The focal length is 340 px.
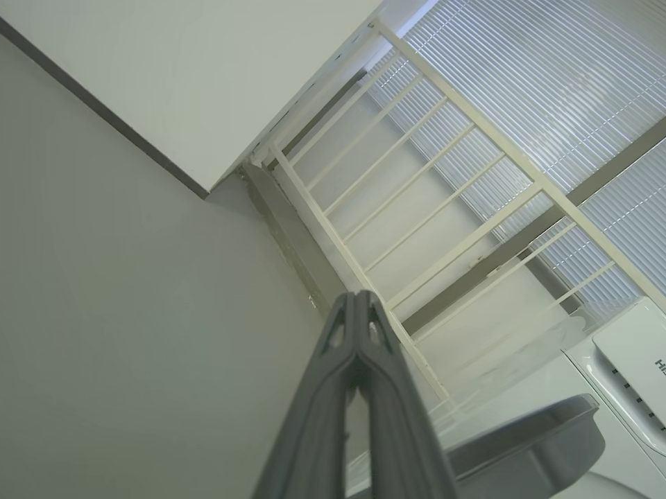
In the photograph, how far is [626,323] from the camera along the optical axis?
37.0 cm

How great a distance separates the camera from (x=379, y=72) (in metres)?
1.284

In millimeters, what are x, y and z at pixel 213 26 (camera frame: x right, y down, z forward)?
(-380, -709, 1073)

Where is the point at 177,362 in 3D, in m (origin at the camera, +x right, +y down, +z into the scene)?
(-0.350, 0.255, 0.799)

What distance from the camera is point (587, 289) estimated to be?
990mm

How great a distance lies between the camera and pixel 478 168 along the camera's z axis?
1.136 metres

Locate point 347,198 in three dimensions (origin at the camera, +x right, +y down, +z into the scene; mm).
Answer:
(59, -200, 1328)

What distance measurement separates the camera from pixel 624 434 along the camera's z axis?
1.156ft

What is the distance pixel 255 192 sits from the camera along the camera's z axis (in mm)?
1466

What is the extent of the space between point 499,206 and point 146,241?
1.096m

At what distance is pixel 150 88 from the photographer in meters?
1.161

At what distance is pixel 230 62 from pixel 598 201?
4.389ft

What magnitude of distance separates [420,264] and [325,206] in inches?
17.59

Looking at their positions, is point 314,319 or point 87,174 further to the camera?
point 314,319

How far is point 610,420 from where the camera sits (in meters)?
0.361

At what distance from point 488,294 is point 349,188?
642mm

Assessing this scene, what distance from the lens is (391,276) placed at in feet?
4.048

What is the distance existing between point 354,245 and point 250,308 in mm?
448

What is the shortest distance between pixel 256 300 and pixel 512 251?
2.837ft

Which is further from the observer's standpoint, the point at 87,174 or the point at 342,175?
the point at 342,175
